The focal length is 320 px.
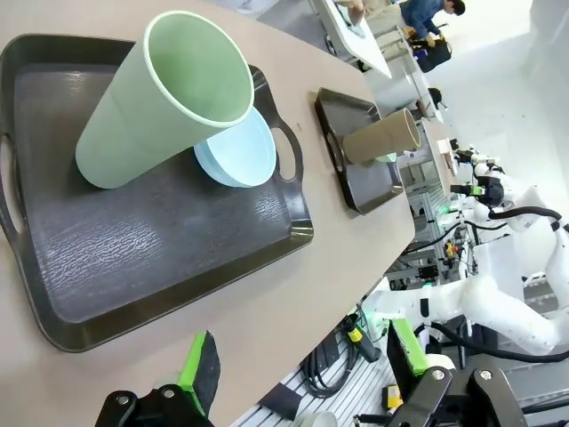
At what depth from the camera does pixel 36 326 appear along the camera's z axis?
0.638 ft

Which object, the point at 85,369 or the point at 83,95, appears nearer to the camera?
the point at 85,369

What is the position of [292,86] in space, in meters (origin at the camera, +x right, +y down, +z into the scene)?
(0.019, -0.260, 0.602)

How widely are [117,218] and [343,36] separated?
3.591 feet

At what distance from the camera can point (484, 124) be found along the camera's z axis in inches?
186.01

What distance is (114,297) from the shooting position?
0.839 ft

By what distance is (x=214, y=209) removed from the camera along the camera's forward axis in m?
0.373

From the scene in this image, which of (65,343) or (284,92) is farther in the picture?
(284,92)

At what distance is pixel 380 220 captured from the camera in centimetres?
79.4

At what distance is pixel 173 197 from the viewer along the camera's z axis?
0.330 m

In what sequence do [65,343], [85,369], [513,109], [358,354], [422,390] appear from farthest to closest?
[513,109], [358,354], [85,369], [65,343], [422,390]

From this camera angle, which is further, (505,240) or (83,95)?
(505,240)

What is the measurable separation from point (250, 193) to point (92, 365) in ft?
0.935

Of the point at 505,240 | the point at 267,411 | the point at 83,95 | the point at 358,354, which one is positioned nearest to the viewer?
the point at 83,95

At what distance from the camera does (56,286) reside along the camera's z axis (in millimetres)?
215

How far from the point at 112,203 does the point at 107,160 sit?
66mm

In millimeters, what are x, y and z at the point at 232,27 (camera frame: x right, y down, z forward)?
(-89, -333, 490)

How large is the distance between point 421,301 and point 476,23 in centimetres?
417.4

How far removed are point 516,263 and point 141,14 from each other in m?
2.692

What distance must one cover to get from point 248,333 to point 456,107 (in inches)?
233.86

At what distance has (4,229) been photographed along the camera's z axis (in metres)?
0.169

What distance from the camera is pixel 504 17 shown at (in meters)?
2.890

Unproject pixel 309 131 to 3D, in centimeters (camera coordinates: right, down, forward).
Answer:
(5.1, -16.9, 61.0)
